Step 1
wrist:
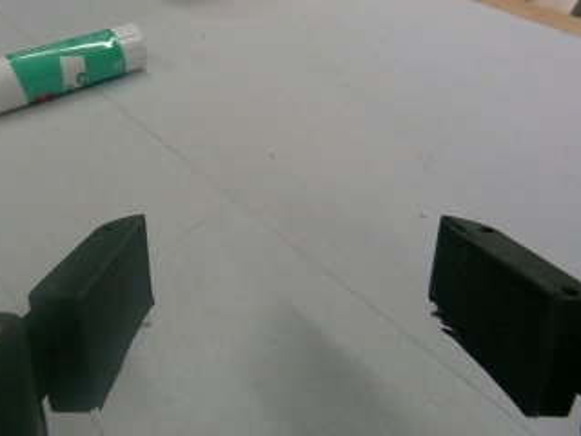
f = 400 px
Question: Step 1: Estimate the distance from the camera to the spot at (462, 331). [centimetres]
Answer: 9.1 centimeters

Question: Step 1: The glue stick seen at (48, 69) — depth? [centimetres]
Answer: 19.3 centimeters

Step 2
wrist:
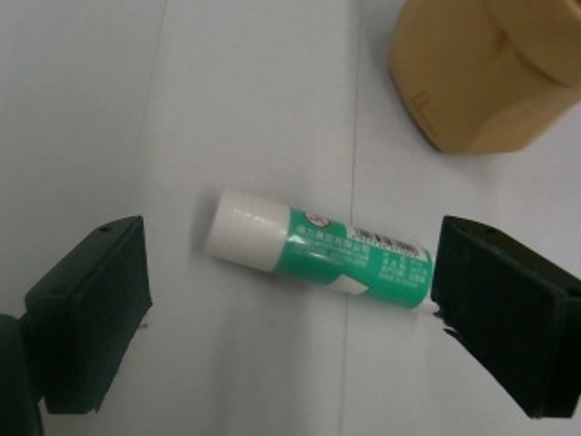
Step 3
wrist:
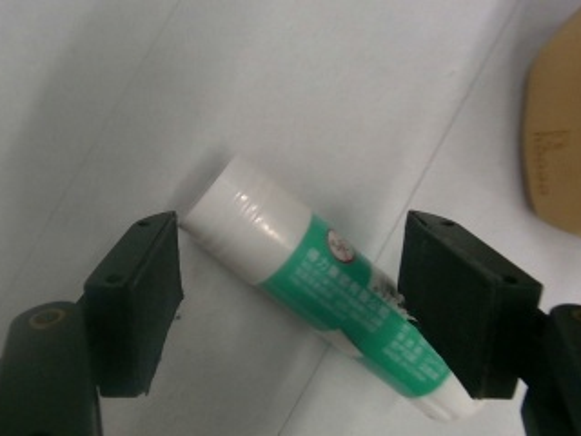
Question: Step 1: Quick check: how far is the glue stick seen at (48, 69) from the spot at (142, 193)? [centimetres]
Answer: 9.1 centimeters

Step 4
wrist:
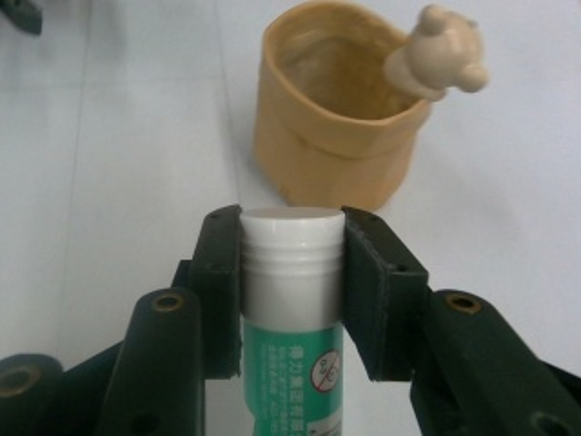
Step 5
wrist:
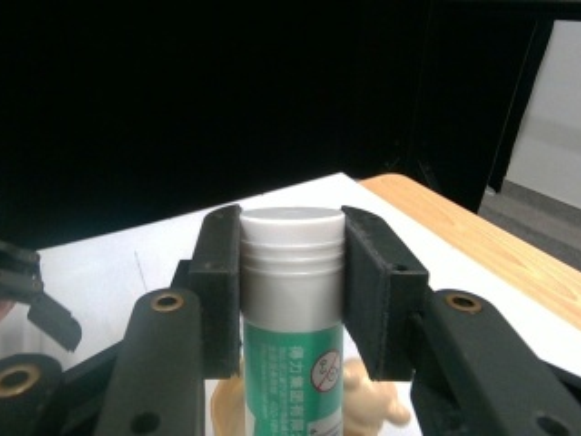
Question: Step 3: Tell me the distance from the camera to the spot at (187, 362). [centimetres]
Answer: 11.7 centimeters

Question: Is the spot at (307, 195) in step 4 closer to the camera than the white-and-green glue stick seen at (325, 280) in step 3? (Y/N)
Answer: N

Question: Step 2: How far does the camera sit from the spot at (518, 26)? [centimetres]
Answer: 13.1 centimeters

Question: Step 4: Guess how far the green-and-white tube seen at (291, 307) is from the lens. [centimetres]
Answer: 8.5 centimeters

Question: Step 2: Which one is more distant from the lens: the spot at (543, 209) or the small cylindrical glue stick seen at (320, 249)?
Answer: the spot at (543, 209)

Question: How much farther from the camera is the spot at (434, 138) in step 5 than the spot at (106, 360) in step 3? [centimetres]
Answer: 120.8 centimeters

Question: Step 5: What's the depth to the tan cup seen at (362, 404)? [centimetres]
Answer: 16.6 centimeters

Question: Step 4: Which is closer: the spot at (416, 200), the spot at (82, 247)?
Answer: the spot at (82, 247)

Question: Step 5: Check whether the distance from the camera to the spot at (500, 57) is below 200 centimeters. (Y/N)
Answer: Y

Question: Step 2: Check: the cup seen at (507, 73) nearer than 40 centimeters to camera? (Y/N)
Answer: Y

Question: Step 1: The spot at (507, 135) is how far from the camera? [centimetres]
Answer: 22.6 centimeters

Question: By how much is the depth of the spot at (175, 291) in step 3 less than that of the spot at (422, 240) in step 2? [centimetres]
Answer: 8.9 centimeters

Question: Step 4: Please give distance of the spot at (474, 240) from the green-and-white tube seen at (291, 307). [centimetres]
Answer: 17.2 centimeters

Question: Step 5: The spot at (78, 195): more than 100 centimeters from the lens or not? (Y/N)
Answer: N

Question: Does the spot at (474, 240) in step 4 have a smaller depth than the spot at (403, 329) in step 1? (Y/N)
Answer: N

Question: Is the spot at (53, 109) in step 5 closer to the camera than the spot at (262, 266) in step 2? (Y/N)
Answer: N

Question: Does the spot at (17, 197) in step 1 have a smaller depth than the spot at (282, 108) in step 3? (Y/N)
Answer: N

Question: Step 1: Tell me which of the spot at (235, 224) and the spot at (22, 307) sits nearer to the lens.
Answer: the spot at (22, 307)

